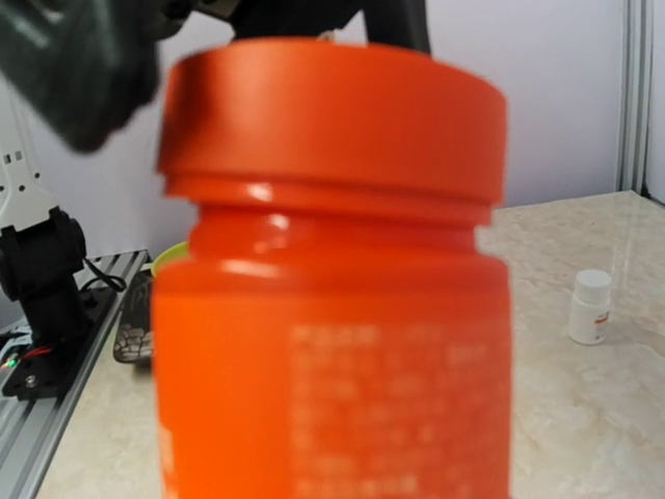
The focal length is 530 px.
Query: Please check if the small white bottle @ x=589, y=304's width goes beyond 2 cm.
A. No B. Yes
Result: B
Query: I'd like the distance from the camera to the small white bottle @ x=589, y=304.
A. 24 cm B. 14 cm C. 41 cm D. 69 cm
Result: C
